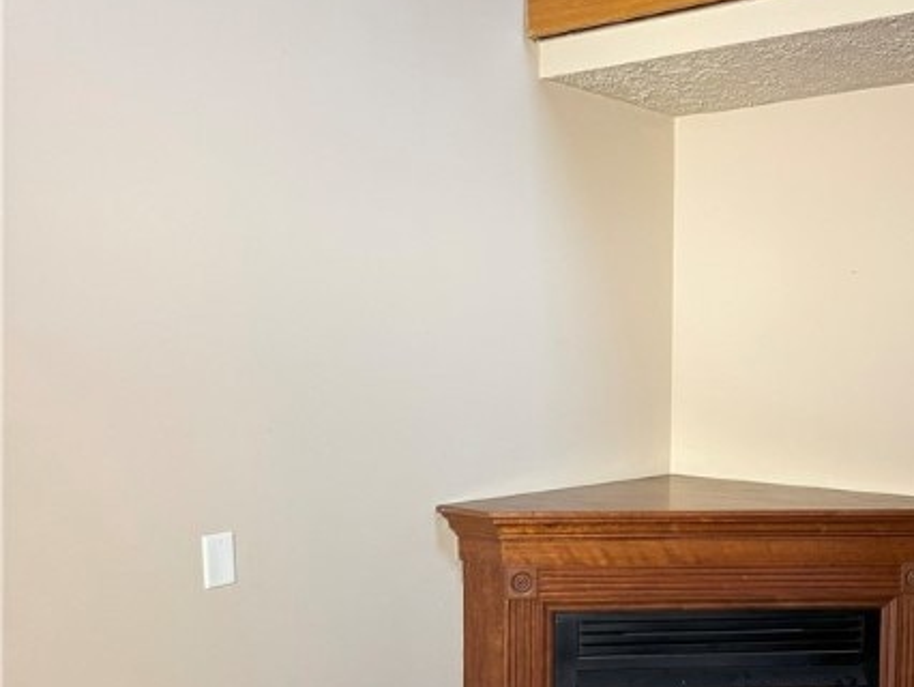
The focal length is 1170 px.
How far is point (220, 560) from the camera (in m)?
2.35
